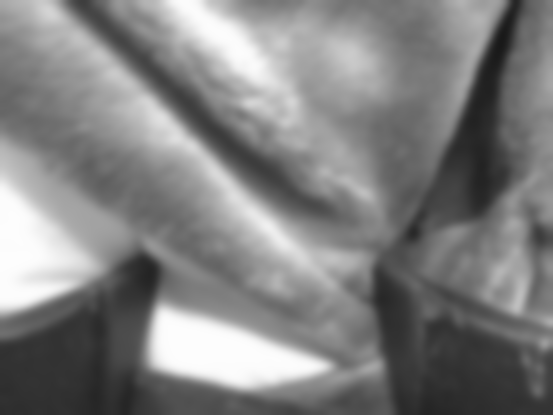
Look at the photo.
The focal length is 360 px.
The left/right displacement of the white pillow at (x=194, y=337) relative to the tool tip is two centimetres to the left.
